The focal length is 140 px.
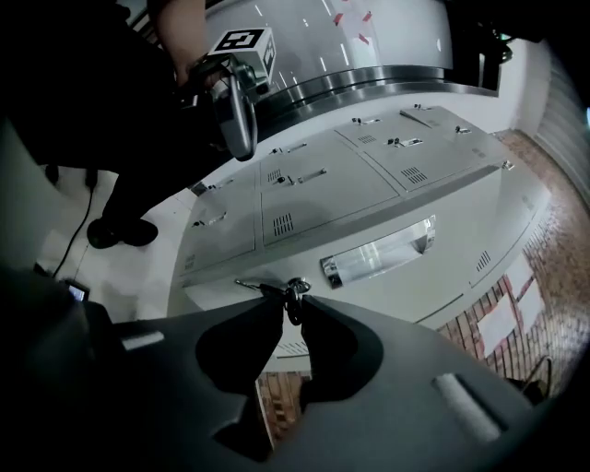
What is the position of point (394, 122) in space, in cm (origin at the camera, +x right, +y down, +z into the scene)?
(52.1, -59.2, 52.2)

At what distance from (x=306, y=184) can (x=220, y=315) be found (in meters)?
0.492

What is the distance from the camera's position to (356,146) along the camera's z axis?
511 mm

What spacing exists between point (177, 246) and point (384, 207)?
95.3 cm

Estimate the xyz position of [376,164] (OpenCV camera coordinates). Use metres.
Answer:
(0.289, -0.248, 0.424)

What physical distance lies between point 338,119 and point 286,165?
432mm

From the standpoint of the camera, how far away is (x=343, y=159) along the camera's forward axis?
1.623 ft

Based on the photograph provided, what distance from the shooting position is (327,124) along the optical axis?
0.654 metres

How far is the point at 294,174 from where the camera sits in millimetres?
548

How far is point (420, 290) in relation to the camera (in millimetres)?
230

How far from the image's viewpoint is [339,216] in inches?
14.92

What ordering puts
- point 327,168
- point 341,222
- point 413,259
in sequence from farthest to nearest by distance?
point 327,168 > point 341,222 > point 413,259

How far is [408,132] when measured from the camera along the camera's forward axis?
453 millimetres

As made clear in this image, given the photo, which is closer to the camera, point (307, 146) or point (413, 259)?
point (413, 259)

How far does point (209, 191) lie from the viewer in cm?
81.1

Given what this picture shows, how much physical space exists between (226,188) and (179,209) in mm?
346
